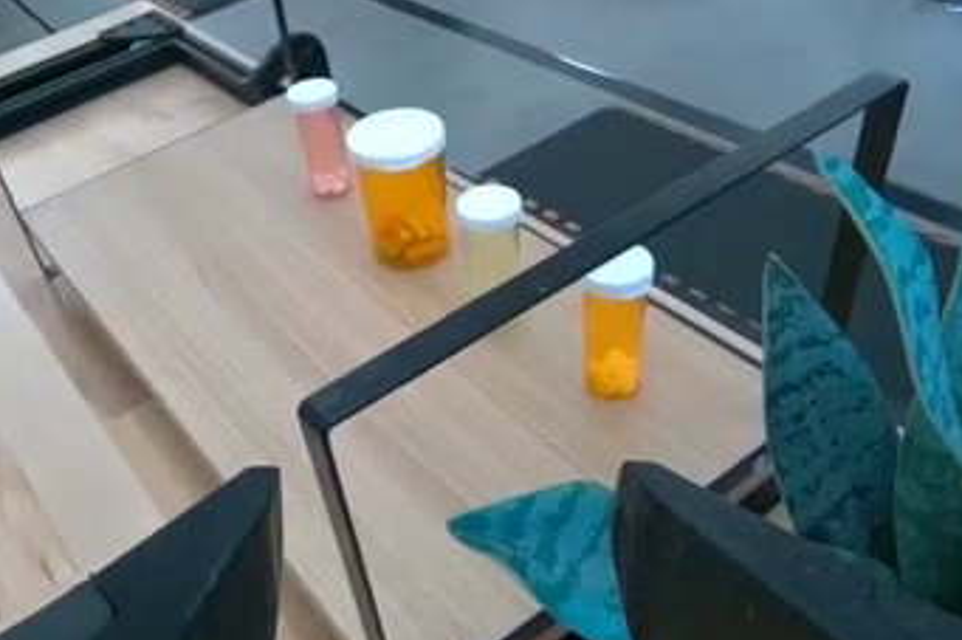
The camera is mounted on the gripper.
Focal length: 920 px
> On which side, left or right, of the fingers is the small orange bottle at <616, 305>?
right
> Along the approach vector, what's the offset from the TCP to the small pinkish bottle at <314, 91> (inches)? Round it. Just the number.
16
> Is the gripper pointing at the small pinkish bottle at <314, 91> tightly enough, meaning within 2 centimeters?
nope
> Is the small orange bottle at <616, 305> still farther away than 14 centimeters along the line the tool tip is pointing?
yep
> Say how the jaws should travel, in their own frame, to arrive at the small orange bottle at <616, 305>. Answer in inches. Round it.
3 right, 2 down and 9 forward
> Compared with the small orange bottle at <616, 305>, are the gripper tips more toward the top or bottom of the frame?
bottom
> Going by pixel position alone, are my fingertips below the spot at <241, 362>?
yep
